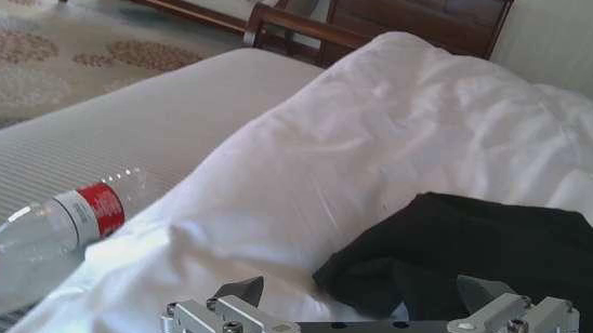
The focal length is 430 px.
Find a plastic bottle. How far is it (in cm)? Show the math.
Pixel: (44, 230)
Opposite edges: (51, 199), (77, 248)
Size in pixels = sqrt((77 - 51)**2 + (248 - 199)**2) = 55 px
Physical size ~ 6.1 cm
Distance from the camera = focal length * physical size / size in pixels = 430 * 6.1 / 55 = 47.7 cm
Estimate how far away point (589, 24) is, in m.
3.064
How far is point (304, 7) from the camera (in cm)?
305.4
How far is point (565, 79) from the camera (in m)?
3.250
